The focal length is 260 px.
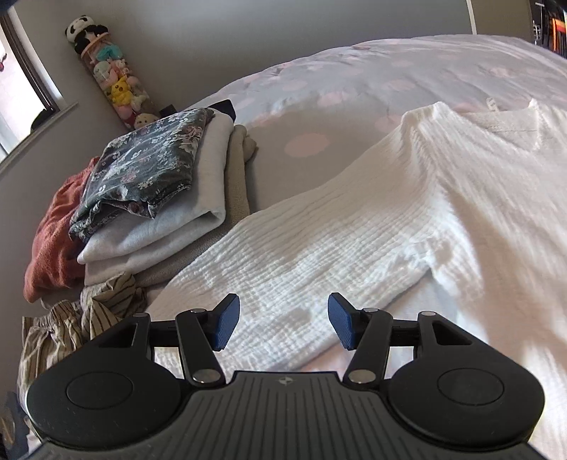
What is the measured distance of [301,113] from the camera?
48.3cm

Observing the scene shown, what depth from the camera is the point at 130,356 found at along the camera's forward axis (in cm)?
6.1

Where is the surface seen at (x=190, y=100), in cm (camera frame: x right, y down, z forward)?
(-67.9, -98.5, 164.4)

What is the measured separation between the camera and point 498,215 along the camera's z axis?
199mm

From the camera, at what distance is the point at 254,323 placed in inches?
9.41

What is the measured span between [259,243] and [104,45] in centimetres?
193.3

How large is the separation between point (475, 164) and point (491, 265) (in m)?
0.14

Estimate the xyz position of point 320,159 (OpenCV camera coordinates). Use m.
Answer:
(0.051, -0.110, 0.362)

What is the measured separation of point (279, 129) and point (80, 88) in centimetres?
170.6

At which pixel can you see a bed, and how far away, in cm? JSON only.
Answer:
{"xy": [354, 78], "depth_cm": 53.7}

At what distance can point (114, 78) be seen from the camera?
1.26m

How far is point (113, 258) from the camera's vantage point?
0.987 ft

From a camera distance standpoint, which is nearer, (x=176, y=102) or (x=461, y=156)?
(x=461, y=156)

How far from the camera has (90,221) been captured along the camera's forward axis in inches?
10.34

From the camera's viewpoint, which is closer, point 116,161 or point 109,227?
point 109,227

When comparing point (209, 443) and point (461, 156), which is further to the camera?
point (461, 156)

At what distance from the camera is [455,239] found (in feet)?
0.62

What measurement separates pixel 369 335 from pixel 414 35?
1908 millimetres
